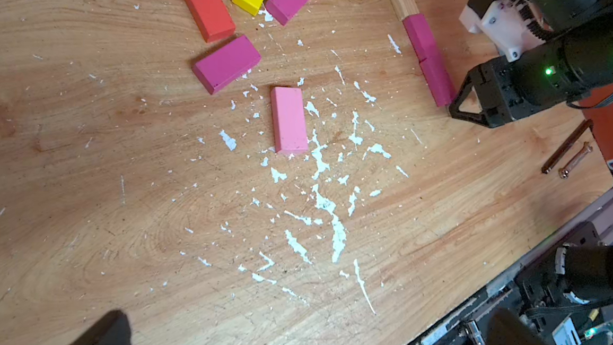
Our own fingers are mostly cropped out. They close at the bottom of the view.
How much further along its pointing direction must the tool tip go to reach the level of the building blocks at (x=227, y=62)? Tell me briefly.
Around 260 millimetres forward.
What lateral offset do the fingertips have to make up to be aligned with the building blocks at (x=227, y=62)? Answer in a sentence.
That's 74 millimetres to the left.
